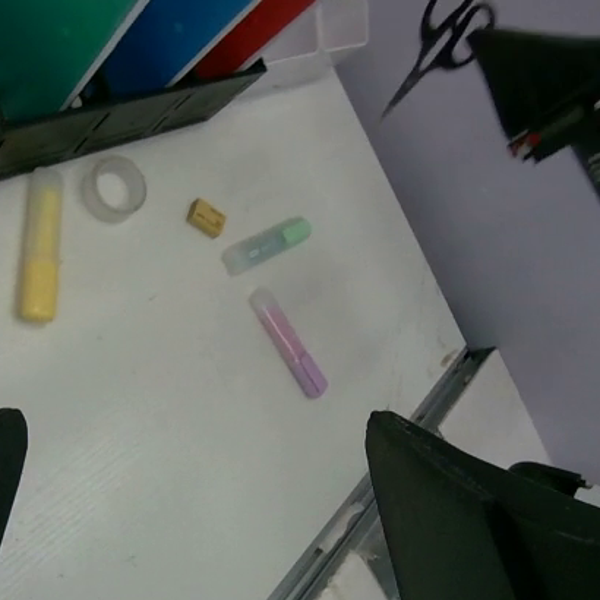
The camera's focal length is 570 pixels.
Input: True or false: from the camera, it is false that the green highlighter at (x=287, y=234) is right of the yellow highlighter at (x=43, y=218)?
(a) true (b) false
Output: (b) false
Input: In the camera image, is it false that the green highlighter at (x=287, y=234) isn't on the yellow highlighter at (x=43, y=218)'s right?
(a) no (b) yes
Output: (b) yes
